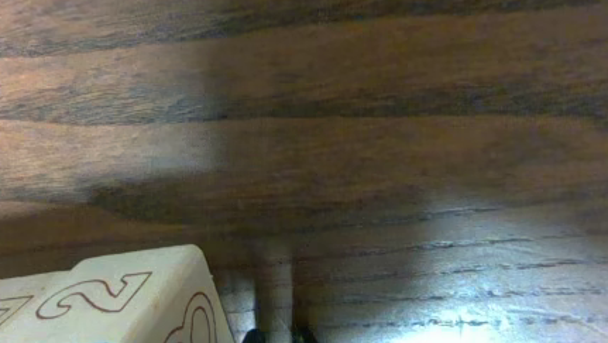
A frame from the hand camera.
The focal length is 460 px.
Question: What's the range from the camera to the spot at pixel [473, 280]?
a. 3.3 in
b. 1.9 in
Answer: a

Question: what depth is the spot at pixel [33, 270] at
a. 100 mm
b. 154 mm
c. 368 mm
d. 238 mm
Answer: a

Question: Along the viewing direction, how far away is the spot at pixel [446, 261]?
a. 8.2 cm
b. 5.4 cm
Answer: a

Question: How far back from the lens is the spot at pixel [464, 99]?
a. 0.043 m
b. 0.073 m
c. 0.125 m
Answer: b

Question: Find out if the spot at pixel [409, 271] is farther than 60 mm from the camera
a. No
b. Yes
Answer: b

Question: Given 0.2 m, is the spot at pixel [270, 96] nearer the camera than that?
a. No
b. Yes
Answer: b

